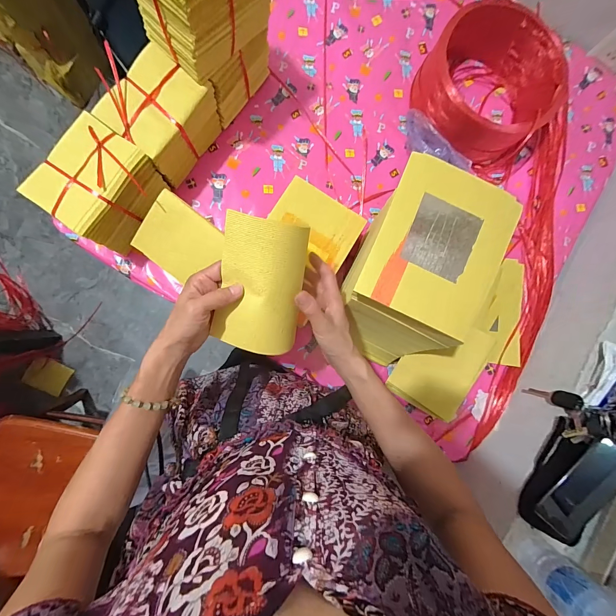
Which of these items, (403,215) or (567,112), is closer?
(403,215)

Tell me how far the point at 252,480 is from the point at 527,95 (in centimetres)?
91.4

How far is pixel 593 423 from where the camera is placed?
53.5 cm

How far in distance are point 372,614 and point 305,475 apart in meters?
0.110

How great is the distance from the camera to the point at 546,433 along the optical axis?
1.882ft

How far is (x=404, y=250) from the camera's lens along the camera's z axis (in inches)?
16.41

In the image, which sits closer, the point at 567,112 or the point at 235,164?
the point at 235,164

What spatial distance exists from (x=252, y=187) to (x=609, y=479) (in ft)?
2.687

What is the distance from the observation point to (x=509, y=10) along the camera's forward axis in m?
0.633

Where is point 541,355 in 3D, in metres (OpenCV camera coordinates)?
(0.477, 0.097, 0.667)

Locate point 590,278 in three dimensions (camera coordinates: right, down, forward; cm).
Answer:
(58.8, -6.3, 68.1)

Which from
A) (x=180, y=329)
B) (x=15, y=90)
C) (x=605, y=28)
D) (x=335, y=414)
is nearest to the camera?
(x=180, y=329)

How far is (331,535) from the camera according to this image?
0.721ft

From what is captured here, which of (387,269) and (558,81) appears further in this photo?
(558,81)

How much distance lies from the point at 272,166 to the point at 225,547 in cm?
63.9

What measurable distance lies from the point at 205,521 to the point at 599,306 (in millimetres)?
775

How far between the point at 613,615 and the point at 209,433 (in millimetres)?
524

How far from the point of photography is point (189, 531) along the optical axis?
212 mm

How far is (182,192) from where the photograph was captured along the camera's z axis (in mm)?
608

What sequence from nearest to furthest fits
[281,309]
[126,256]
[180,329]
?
1. [180,329]
2. [281,309]
3. [126,256]

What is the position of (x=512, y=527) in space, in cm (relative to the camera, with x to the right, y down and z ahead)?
(33.7, 36.3, 54.3)

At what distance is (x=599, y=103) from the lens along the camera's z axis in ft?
2.553

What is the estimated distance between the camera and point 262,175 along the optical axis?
2.102 feet
